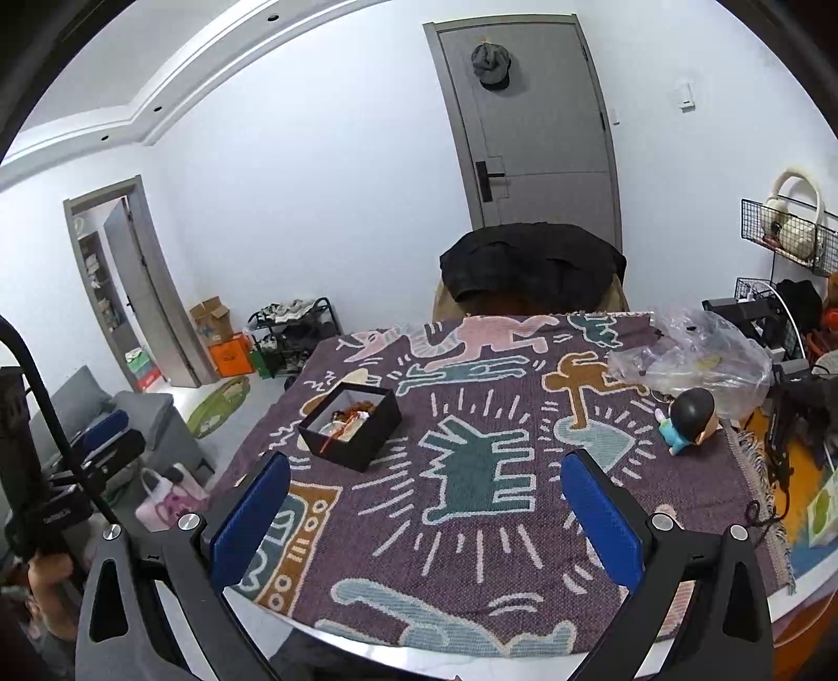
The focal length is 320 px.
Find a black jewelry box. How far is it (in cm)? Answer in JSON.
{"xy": [356, 452], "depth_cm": 40.5}
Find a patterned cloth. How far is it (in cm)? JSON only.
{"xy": [458, 545], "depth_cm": 30.0}
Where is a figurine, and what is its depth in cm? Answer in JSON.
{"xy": [694, 419], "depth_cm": 26.4}
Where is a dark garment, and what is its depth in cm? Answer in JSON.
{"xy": [563, 268], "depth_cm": 73.4}
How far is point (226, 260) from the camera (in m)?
2.079
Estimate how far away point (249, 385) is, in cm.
233.2
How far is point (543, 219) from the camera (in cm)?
161.9
